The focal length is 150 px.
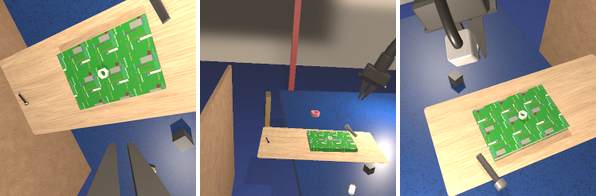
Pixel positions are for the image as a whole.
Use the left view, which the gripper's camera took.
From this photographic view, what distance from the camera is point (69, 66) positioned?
349 millimetres

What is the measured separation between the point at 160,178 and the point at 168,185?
0.090 feet

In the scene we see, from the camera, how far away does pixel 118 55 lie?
11.73 inches

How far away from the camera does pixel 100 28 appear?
12.31 inches

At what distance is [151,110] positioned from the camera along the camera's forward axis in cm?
32.8

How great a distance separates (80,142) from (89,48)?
0.263 metres

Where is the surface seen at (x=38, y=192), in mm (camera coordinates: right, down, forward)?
(-243, 390, 654)

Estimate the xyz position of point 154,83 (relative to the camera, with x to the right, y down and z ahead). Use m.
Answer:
(0.108, -0.028, 0.289)

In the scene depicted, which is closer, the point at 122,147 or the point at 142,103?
the point at 142,103

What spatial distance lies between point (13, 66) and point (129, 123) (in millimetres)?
349

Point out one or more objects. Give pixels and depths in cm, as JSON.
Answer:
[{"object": "book", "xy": [121, 61], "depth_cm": 30.0}, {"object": "nut", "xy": [101, 74], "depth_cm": 32.0}, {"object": "block", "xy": [182, 140], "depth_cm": 29.4}, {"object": "bolt", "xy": [23, 100], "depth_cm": 45.9}]

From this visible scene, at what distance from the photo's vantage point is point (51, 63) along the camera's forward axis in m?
0.387

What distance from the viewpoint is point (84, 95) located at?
0.360 m

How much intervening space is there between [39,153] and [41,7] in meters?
0.594

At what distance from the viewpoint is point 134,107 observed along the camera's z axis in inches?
13.42

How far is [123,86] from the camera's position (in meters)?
0.315

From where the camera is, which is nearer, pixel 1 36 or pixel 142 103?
pixel 142 103

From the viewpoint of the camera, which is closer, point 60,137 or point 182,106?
point 182,106
